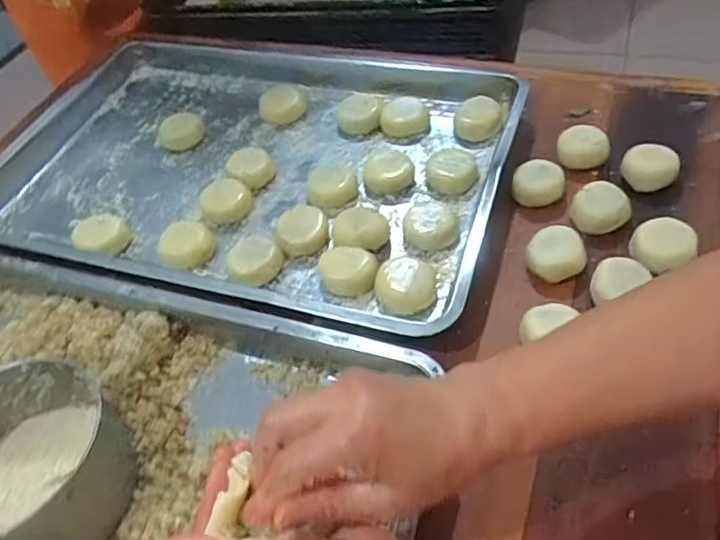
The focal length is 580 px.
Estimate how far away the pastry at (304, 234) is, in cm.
60.6
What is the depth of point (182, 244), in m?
0.596
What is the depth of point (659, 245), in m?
0.523
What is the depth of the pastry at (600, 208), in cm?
58.0
